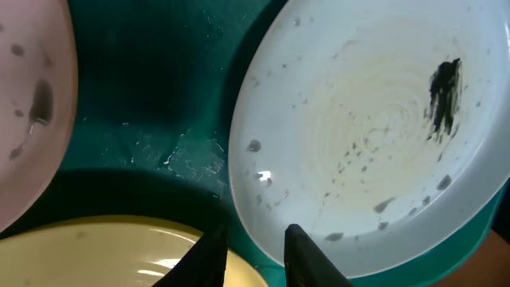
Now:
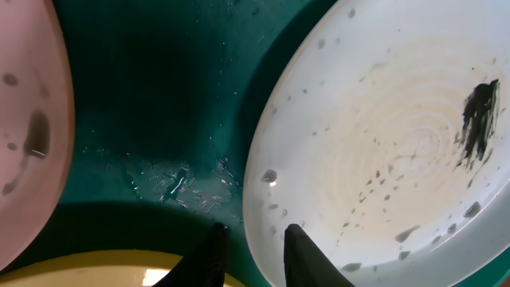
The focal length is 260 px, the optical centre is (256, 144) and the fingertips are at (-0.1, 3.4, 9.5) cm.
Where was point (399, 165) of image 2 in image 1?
[374, 138]
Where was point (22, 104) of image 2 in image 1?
[28, 73]
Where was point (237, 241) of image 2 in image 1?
[227, 209]
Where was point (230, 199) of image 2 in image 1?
[218, 168]
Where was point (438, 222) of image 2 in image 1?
[413, 194]
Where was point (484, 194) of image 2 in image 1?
[453, 167]
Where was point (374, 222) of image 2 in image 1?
[354, 192]
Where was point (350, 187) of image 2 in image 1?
[329, 158]
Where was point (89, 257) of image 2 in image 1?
[88, 219]
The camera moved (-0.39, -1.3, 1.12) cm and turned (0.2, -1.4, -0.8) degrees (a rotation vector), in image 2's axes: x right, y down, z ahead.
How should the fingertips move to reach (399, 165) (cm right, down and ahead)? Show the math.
Same point in image 1: (374, 138)
Lens distortion: small
With the camera's turn undone = (374, 138) rotated by (-0.2, 1.4, 0.8) degrees = (382, 141)
Disparity in y = 141 - 165 = -24 px
Pixels from centre = 141 - 144 = -3 px
Depth = (focal length * move down - pixels from centre * move ahead) / disparity = (260 * (-1.3) - (-3) * 1.12) / (-24) = (-338 - (-3.36)) / (-24) = -334.64 / (-24) = 13.9 cm
Right of the camera = (x - centre x) * depth / focal length = (399 - 256) * 13.9 / 260 = 7.6 cm
Down from the camera = (y - centre y) * depth / focal length = (165 - 144) * 13.9 / 260 = 1.1 cm
Offset = (right, down, depth) - fingertips = (7.6, 1.1, 13.9) - (-0.1, 3.4, 9.5) = (7.7, -2.3, 4.4) cm
Between the fingers? no
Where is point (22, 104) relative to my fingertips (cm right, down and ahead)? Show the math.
Same point in image 1: (28, 73)
Lens distortion: small
With the camera's turn undone = (28, 73) rotated by (-0.2, 1.4, 0.8) degrees = (40, 72)
Disparity in y = 72 - 104 = -32 px
Pixels from centre = 72 - 144 = -72 px
Depth = (focal length * move down - pixels from centre * move ahead) / disparity = (260 * (-1.3) - (-72) * 1.12) / (-32) = (-338 - (-80.64)) / (-32) = -257.36 / (-32) = 8.0 cm
Right of the camera = (x - centre x) * depth / focal length = (22 - 256) * 8.0 / 260 = -7.2 cm
Down from the camera = (y - centre y) * depth / focal length = (104 - 144) * 8.0 / 260 = -1.2 cm
Offset = (right, down, depth) - fingertips = (-7.2, -1.2, 8.0) - (-0.1, 3.4, 9.5) = (-7.1, -4.6, -1.5) cm
Between the fingers? no
